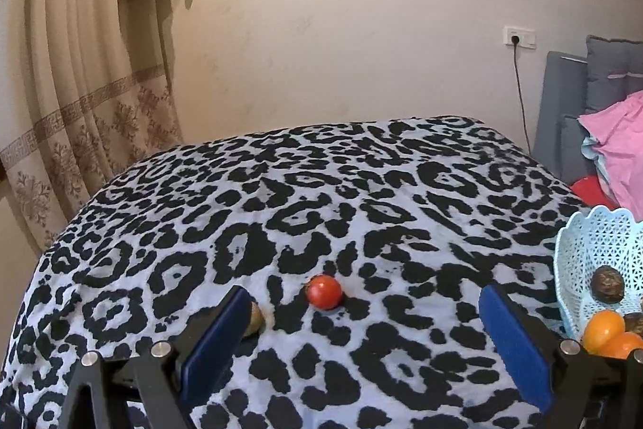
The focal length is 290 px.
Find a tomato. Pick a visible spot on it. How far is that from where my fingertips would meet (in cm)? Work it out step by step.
Where the fingertips would meet: pixel (364, 280), depth ≈ 13.1 cm
Tomato: pixel (324, 290), depth ≈ 21.4 cm
Ahead = object depth − fingertip depth = 21.4 − 13.1 = 8.3 cm
Right of the fingertips ≈ -3.0 cm
Down from the fingertips ≈ 3.1 cm
Straight-line distance = √(ahead² + right² + down²) = √(8.3² + (-3.0)² + 3.1²) = 9.4 cm
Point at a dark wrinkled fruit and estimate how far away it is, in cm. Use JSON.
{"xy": [606, 284], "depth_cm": 19.0}
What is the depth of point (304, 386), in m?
0.168
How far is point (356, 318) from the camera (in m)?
0.213
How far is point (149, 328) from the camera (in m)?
0.187
